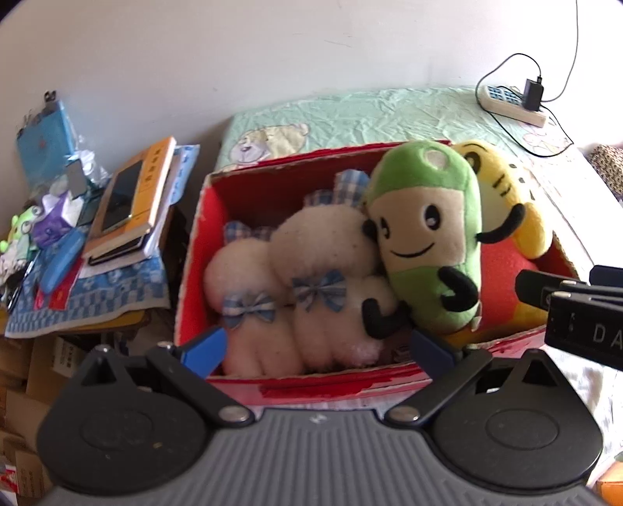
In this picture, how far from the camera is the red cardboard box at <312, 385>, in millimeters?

149 millimeters

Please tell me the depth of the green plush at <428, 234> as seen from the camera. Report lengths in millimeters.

153 millimeters

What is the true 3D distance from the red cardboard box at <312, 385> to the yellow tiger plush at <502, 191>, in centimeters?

18.1 centimeters

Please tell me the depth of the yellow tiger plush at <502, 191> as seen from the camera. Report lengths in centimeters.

17.4 centimeters

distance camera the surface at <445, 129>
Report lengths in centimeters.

46.4 centimeters

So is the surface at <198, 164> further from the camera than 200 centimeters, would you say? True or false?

false

